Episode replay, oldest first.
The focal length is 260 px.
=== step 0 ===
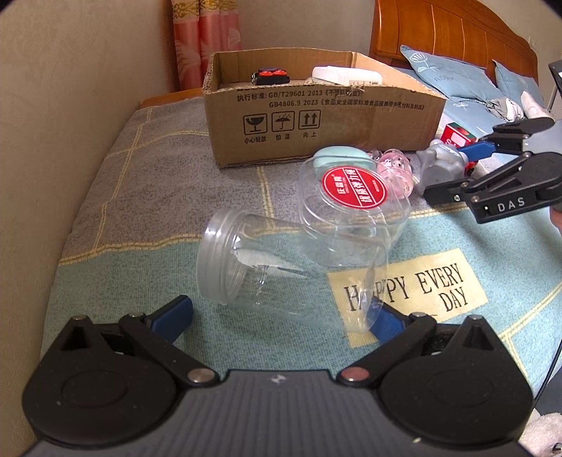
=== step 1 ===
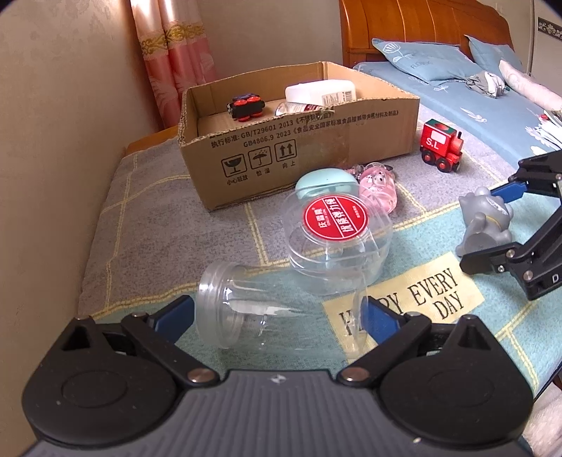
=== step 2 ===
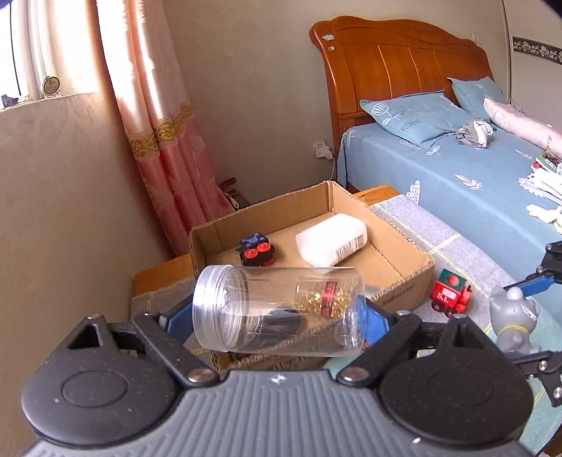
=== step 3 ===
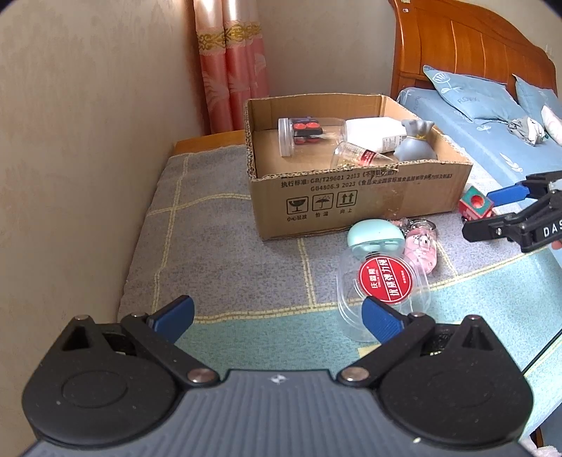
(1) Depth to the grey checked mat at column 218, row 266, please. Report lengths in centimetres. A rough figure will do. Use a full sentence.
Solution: From the viewpoint of this photo, the grey checked mat at column 218, row 266 is 25 centimeters away.
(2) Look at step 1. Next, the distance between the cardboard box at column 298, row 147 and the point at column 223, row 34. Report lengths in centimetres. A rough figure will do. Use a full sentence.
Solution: The cardboard box at column 298, row 147 and the point at column 223, row 34 sit about 125 centimeters from each other.
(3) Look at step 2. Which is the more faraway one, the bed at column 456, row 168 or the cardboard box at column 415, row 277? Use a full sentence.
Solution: Of the bed at column 456, row 168 and the cardboard box at column 415, row 277, the one farther from the camera is the bed.
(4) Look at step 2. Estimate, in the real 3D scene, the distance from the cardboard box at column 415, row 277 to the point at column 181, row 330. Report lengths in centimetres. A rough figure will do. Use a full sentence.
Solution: Between the cardboard box at column 415, row 277 and the point at column 181, row 330, the distance is 23 centimeters.
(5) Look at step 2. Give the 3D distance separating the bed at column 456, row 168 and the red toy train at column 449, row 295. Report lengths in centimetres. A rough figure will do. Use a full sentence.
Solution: The direct distance between the bed at column 456, row 168 and the red toy train at column 449, row 295 works out to 76 centimeters.
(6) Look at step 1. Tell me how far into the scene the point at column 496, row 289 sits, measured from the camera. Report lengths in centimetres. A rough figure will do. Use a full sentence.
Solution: From the lens, the point at column 496, row 289 is about 15 centimeters away.
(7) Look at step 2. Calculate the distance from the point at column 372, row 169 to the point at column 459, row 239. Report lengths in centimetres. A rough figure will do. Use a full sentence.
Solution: A straight line from the point at column 372, row 169 to the point at column 459, row 239 would be 81 centimeters long.
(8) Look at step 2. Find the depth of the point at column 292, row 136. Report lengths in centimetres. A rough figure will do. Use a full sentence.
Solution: The distance from the camera to the point at column 292, row 136 comes out to 140 centimeters.
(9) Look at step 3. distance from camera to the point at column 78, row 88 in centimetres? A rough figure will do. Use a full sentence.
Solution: Seen from the camera, the point at column 78, row 88 lies at a depth of 16 centimeters.
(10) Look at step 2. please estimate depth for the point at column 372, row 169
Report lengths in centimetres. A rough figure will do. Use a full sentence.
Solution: The point at column 372, row 169 lies at roughly 111 centimeters from the camera.
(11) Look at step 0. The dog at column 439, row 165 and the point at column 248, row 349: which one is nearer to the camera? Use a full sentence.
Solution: Looking at the dog at column 439, row 165 and the point at column 248, row 349, the camera sits closer to the point at column 248, row 349.
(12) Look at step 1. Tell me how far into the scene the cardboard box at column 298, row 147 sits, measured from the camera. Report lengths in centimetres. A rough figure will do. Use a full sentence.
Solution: The estimated depth of the cardboard box at column 298, row 147 from the camera is 23 centimeters.
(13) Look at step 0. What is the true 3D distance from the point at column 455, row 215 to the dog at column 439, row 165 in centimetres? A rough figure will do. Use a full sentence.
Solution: In the real scene, the point at column 455, row 215 and the dog at column 439, row 165 are separated by 5 centimeters, point to point.
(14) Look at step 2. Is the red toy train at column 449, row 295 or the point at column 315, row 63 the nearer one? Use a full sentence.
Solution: Out of the red toy train at column 449, row 295 and the point at column 315, row 63, closest to the camera is the red toy train at column 449, row 295.
